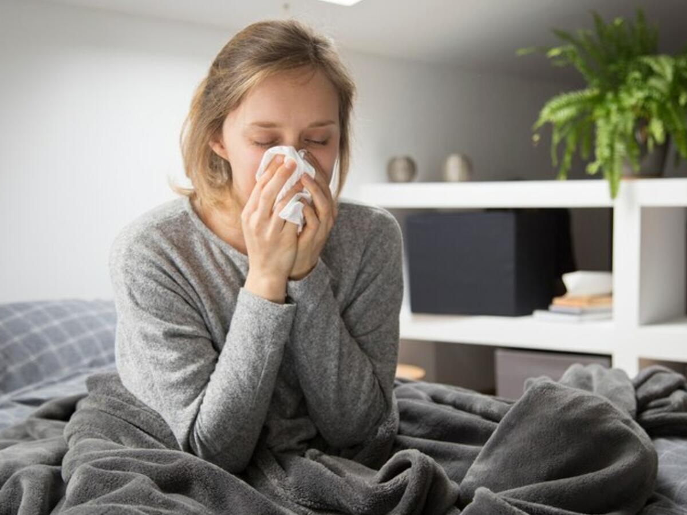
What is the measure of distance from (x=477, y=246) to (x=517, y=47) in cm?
115

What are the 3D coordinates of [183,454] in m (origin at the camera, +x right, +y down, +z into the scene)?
(-0.20, 0.25, 1.14)

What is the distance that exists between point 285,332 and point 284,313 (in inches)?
1.1

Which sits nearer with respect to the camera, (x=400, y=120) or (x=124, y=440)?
(x=124, y=440)

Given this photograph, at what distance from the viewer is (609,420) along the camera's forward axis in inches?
46.1

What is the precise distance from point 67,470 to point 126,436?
163mm

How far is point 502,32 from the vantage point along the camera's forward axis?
11.7ft

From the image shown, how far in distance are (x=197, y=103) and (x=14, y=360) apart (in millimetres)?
1096

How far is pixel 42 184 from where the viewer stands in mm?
2570

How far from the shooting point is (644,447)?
116cm

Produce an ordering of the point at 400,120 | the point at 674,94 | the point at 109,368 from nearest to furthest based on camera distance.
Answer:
the point at 109,368 < the point at 674,94 < the point at 400,120

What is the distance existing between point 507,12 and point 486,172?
0.84 meters

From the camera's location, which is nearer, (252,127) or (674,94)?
(252,127)

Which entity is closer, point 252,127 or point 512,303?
point 252,127

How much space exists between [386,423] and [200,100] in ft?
1.92

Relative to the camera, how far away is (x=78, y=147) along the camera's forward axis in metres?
2.64

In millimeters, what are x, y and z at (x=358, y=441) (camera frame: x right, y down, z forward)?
(22, 282, 1376)

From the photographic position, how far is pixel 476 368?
4005mm

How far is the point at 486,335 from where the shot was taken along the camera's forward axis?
3.05m

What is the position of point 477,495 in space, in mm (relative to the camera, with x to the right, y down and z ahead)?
(154, 273, 1030)

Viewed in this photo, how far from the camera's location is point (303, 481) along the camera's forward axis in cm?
119

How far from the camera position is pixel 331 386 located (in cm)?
130

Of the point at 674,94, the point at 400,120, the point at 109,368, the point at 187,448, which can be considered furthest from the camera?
the point at 400,120
